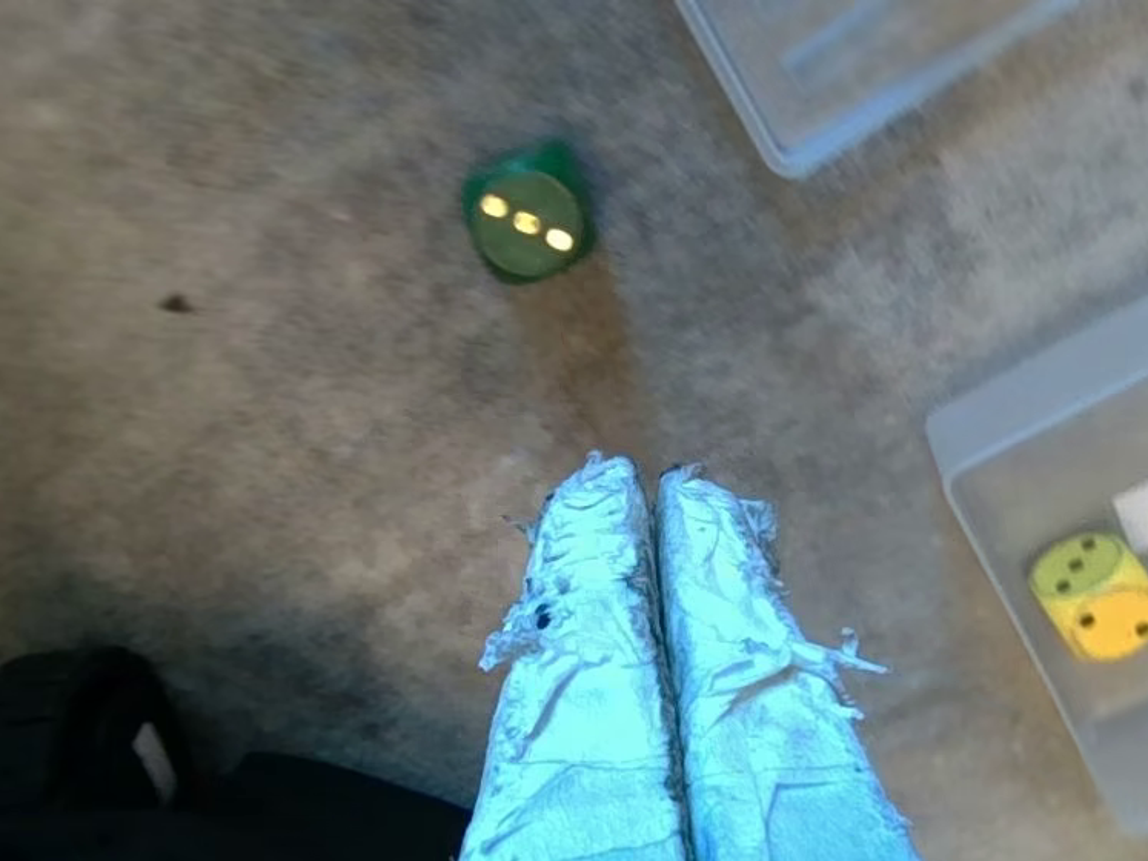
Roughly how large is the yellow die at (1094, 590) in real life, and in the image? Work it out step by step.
Physical size ≈ 6.7 cm
Edge pixels: (1062, 540), (1135, 653)
Size in the image = √((1135 - 1062)² + (653 - 540)²) = 135 px
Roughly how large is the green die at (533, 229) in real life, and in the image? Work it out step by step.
Physical size ≈ 5.1 cm
Edge pixels: (509, 153), (548, 275)
Size in the image = √((548 - 509)² + (275 - 153)²) = 128 px
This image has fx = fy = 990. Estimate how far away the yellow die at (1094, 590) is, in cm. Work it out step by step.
Depth = focal length × physical size / size in the image = 990 × 6.7 / 135 = 49.1 cm
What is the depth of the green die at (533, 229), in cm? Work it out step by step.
Depth = focal length × physical size / size in the image = 990 × 5.1 / 128 = 39.4 cm
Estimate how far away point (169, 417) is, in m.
0.518
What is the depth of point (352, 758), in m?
0.629
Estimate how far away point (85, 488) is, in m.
0.540
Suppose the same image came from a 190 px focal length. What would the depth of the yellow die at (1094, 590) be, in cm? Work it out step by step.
Depth = focal length × physical size / size in the image = 190 × 6.7 / 135 = 9.4 cm
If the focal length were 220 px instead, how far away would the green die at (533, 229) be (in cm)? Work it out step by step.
Depth = focal length × physical size / size in the image = 220 × 5.1 / 128 = 8.8 cm
